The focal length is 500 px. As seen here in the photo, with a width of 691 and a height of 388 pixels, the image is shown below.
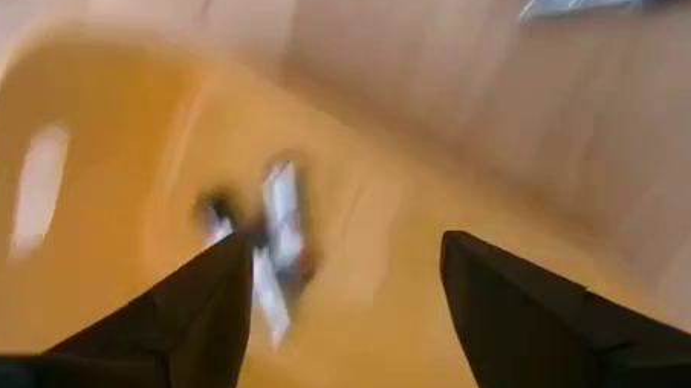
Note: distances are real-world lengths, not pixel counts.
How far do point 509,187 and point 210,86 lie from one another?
0.114 m

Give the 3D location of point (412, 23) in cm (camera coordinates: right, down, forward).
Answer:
(2.1, -5.5, 16.0)

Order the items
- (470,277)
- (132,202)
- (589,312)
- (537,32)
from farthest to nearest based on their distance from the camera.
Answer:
1. (132,202)
2. (537,32)
3. (470,277)
4. (589,312)

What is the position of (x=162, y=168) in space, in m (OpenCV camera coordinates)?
(-0.077, -0.011, 0.201)

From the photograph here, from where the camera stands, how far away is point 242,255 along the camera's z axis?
97 millimetres

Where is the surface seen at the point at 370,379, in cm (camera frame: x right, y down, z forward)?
(1.0, 7.5, 20.6)

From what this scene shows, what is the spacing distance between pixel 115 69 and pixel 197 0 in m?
0.040

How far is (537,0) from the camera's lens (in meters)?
0.149

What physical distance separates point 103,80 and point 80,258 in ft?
0.245

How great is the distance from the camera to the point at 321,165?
0.603 feet

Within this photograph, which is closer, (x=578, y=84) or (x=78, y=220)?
(x=578, y=84)

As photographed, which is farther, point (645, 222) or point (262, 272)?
point (262, 272)

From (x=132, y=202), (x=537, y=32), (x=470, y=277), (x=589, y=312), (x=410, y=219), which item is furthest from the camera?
(x=132, y=202)

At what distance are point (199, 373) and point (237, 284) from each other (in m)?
0.022

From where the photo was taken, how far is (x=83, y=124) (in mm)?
169

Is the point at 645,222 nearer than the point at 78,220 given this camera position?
Yes

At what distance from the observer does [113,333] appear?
0.060 metres

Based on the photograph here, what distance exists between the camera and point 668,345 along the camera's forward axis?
0.211ft

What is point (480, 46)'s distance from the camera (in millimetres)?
157

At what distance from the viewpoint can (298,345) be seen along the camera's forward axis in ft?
0.691

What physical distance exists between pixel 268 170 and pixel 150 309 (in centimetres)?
12.5

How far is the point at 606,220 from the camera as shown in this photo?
0.164 meters

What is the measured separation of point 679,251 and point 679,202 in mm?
16
